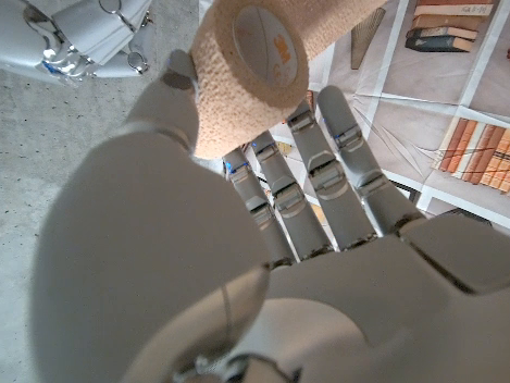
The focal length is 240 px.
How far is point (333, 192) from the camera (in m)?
0.112
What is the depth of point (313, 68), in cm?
67.1
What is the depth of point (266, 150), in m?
0.143
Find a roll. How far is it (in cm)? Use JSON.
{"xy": [247, 49], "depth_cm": 9.8}
